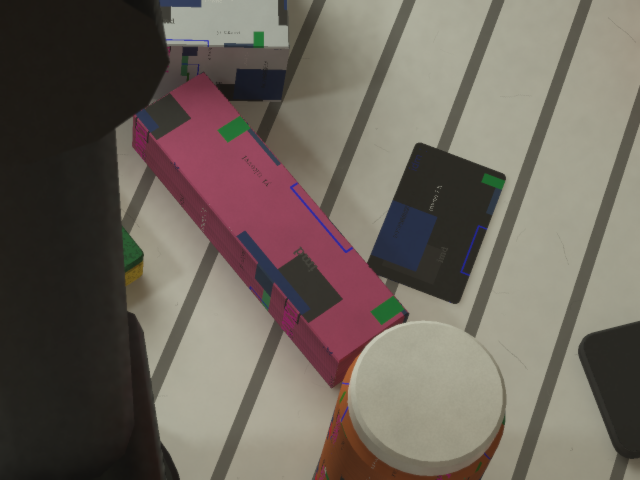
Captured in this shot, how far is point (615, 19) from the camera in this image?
3.767ft

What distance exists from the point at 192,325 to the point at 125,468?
210mm

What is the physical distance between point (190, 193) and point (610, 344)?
0.775 ft

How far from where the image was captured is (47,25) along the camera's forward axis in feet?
1.55

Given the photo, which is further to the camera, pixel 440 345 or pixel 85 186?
pixel 440 345

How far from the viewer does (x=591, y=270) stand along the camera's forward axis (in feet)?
3.52

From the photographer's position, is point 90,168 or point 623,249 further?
point 623,249

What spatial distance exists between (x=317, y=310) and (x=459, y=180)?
0.437 ft

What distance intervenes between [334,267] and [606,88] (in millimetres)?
215

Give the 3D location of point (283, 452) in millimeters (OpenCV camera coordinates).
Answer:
(-19, 109, 1010)

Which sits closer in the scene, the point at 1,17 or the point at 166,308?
the point at 1,17

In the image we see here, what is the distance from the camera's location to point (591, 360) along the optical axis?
104.1cm

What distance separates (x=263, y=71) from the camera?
3.510 feet

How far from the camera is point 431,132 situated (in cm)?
110.2

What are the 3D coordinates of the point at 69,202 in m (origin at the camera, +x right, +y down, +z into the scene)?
(-0.076, -0.011, 0.598)

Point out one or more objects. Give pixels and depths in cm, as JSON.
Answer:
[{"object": "card", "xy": [436, 223], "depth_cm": 107.6}]

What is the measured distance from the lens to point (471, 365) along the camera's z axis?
0.88 metres

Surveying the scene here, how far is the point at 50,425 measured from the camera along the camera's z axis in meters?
0.75
